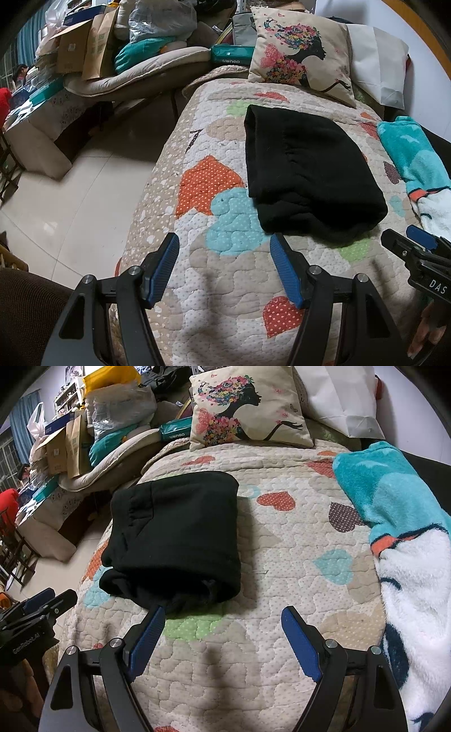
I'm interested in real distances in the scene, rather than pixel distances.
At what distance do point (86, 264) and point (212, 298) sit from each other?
59.4cm

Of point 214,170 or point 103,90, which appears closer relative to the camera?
point 214,170

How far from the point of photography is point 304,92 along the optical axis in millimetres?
443

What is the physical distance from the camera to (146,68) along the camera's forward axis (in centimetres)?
42.8

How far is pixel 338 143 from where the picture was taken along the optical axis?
201 millimetres

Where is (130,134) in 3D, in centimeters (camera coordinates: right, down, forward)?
(-57.4, -33.8, 89.9)

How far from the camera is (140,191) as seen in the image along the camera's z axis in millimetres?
647

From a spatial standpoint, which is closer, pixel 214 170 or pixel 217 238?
pixel 217 238

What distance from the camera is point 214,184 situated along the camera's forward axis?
22.1cm

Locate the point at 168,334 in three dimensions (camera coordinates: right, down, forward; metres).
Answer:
(-0.052, 0.132, 0.112)

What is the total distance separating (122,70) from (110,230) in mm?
608

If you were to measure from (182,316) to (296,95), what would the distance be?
0.552 meters

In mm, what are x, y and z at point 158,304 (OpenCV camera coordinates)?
(-65, 112, 133)

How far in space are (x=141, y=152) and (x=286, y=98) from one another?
2.318ft

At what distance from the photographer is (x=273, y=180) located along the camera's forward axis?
173mm

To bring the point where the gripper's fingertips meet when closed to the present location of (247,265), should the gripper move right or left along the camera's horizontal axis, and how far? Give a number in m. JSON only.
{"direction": "right", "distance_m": 0.022}

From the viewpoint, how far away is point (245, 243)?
170mm

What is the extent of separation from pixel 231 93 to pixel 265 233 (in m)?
0.368

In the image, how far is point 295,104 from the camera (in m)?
0.369

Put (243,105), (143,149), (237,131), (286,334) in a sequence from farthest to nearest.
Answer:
(143,149)
(243,105)
(237,131)
(286,334)

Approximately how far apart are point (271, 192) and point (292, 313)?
12.4 cm

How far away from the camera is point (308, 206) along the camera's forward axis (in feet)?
0.531

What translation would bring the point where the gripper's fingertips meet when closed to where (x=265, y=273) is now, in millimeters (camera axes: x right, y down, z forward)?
(39, 46, 19)

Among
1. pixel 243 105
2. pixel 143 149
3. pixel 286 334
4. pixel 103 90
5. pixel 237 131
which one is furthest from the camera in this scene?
pixel 143 149

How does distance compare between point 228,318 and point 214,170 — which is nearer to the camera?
point 228,318

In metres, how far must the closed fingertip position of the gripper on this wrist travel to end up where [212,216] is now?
0.063

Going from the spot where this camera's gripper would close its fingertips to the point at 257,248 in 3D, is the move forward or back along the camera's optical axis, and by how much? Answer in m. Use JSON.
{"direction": "forward", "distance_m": 0.036}
